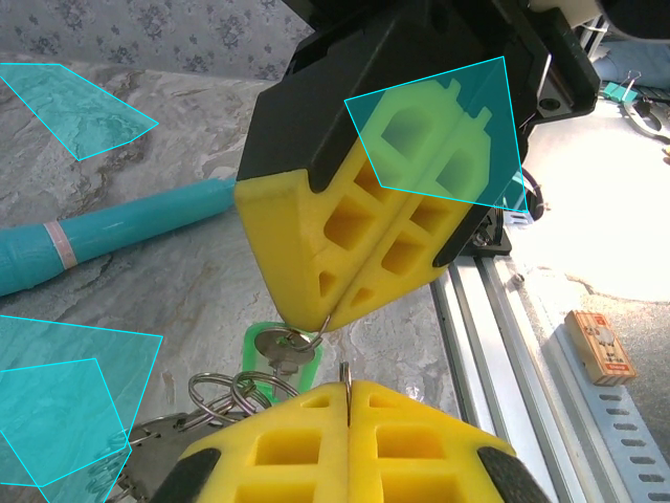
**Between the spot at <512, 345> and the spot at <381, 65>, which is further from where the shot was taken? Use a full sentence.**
Of the spot at <381, 65> and the spot at <512, 345>, the one with the larger depth is the spot at <512, 345>.

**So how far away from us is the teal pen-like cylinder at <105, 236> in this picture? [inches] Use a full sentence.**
The teal pen-like cylinder at <105, 236> is at a depth of 12.5 inches.

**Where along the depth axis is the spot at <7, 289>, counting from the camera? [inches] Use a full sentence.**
The distance from the camera to the spot at <7, 289> is 11.1 inches.

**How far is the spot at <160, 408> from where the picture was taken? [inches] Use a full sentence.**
The z-distance from the camera to the spot at <160, 408> is 10.2 inches.

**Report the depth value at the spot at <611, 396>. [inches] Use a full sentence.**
The distance between the camera and the spot at <611, 396> comes out to 12.2 inches.

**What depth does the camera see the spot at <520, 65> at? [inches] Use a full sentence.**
The distance between the camera and the spot at <520, 65> comes out to 3.7 inches.

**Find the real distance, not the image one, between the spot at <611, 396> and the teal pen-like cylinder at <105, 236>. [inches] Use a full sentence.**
The direct distance between the spot at <611, 396> and the teal pen-like cylinder at <105, 236> works out to 16.1 inches.

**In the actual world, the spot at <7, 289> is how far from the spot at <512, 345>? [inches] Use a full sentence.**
The direct distance between the spot at <7, 289> and the spot at <512, 345> works out to 14.8 inches.

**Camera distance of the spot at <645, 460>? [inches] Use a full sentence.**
The distance between the camera and the spot at <645, 460> comes out to 10.9 inches.

